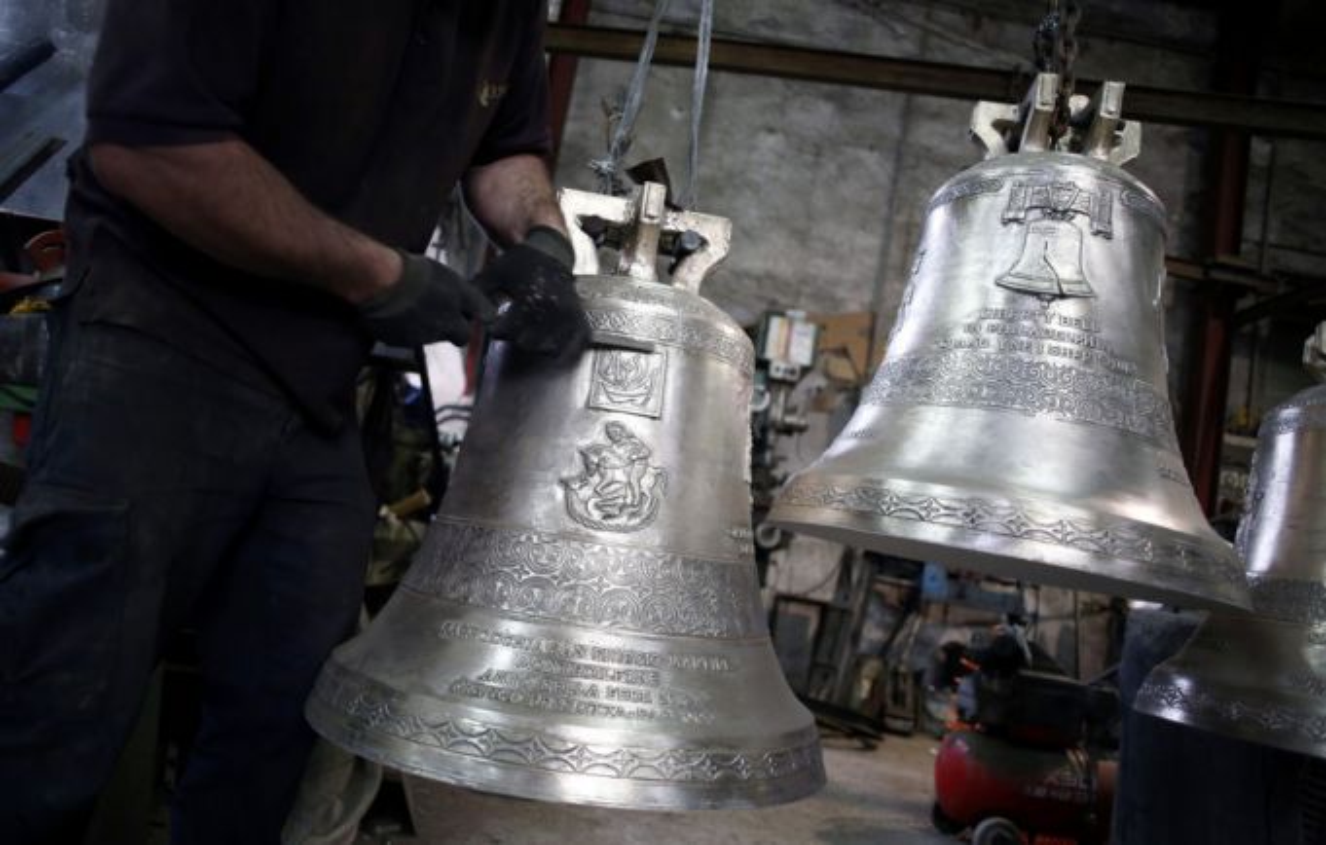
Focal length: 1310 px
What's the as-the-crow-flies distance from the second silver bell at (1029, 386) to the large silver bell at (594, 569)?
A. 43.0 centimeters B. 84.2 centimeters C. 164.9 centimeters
A.
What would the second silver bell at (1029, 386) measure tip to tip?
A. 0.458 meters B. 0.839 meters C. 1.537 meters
A.
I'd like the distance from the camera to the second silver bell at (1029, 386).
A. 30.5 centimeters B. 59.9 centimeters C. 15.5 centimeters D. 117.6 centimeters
D.
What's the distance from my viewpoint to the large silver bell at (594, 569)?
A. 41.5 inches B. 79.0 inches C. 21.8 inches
A.
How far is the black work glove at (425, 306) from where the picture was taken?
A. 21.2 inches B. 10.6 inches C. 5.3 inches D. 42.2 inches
D.
